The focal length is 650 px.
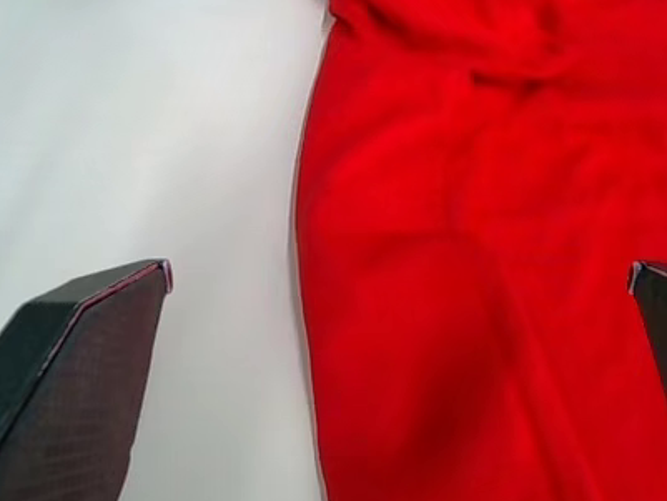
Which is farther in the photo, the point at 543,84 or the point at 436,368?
the point at 543,84

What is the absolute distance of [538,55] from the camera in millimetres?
252

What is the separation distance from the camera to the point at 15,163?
0.748ft

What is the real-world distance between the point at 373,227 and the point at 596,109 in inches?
4.00

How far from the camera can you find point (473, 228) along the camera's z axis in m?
0.21

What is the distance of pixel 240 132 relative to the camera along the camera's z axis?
23.4cm

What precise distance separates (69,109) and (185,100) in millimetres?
43

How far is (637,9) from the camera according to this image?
270 millimetres

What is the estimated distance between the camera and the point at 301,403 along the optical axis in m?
0.18

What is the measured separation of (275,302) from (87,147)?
0.09m

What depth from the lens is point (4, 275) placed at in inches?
7.99

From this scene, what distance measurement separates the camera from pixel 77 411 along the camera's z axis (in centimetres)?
7.2

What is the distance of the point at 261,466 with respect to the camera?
0.554 ft

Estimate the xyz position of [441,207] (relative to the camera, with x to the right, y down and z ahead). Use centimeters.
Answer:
(3.5, -1.4, 21.1)

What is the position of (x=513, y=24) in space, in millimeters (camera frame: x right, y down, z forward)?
(74, -94, 262)

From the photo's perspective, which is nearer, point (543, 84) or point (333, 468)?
point (333, 468)

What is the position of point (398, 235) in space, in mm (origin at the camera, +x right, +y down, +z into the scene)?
(20, -5, 204)

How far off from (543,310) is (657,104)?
10.7 cm

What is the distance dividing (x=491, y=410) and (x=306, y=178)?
9.5 cm

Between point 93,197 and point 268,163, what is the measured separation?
5.9 cm
